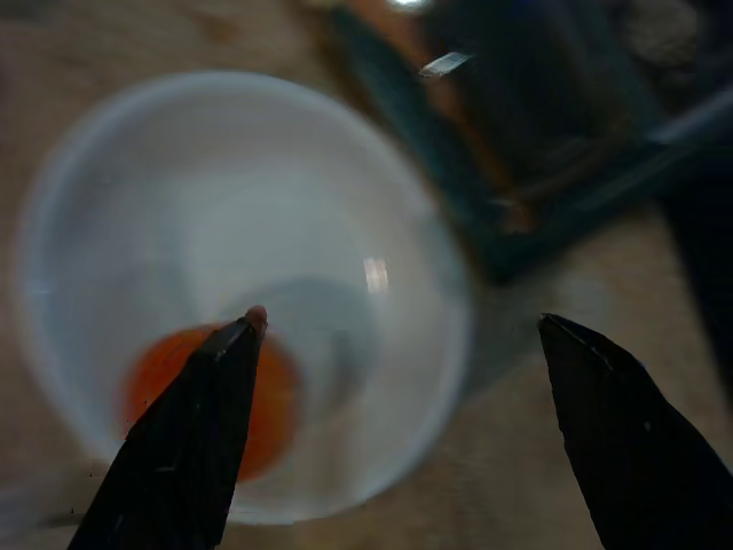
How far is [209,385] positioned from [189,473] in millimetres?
14

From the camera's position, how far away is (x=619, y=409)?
0.077m

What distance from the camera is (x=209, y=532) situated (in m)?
0.075

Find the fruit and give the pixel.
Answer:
[273,401]

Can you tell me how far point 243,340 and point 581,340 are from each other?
6.6cm

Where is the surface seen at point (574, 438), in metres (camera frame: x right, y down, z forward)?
(0.040, 0.032, 0.090)

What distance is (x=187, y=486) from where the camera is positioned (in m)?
0.069

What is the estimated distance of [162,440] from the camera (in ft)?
0.228

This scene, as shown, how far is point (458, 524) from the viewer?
0.661 feet

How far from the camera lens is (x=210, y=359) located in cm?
8.3

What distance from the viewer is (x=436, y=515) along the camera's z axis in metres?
0.199

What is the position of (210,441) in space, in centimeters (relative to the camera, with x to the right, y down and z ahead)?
(-2.6, 2.8, 7.7)

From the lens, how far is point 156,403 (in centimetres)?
7.6
